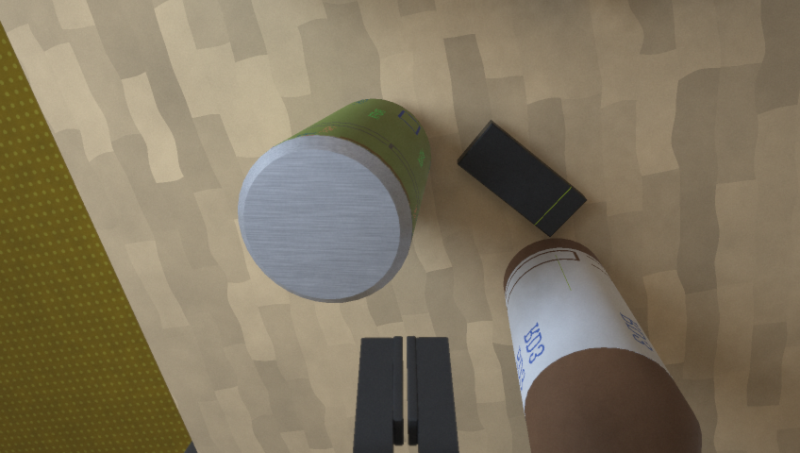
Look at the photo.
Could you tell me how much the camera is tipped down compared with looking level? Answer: 68°.
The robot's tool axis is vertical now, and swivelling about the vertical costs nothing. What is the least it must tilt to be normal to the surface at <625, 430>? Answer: 65°.
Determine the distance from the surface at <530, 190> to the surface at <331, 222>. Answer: 14cm.
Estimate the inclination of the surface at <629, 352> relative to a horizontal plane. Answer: 89°.
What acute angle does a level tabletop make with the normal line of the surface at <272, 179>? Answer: 90°.
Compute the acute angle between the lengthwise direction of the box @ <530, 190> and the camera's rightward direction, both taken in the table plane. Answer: 37°.
